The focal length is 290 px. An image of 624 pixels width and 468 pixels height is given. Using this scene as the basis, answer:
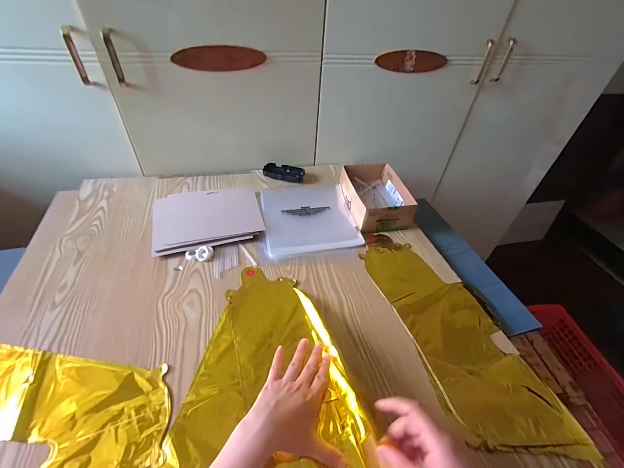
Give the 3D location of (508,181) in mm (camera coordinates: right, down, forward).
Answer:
(961, -257, 1427)

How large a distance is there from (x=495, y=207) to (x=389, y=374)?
4.535 ft

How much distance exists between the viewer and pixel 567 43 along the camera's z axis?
40.63 inches

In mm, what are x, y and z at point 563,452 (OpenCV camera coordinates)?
(321, 278, 373)

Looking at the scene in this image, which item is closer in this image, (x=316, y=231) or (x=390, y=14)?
(x=316, y=231)

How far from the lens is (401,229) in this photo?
0.665 m

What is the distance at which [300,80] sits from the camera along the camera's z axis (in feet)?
2.384

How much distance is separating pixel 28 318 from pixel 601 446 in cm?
131.6

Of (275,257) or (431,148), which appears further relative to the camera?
(431,148)

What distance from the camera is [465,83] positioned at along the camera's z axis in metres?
0.832

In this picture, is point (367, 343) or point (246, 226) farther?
point (246, 226)

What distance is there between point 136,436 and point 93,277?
0.993 ft

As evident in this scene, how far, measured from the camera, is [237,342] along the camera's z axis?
1.494 feet

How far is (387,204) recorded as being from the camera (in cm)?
71.1

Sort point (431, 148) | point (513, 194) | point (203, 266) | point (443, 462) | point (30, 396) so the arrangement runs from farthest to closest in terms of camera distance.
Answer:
point (513, 194)
point (431, 148)
point (203, 266)
point (30, 396)
point (443, 462)

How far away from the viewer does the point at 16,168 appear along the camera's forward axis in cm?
83.8

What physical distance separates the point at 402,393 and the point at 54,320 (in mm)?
549

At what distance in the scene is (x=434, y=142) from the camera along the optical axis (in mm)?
960

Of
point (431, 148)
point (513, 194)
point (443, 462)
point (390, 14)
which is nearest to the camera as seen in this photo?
point (443, 462)

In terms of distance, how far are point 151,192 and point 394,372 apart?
2.198 ft

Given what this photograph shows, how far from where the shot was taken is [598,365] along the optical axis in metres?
0.774

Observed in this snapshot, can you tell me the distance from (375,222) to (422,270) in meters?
0.138

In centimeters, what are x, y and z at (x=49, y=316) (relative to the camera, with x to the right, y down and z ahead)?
(-42.3, 13.2, 47.1)
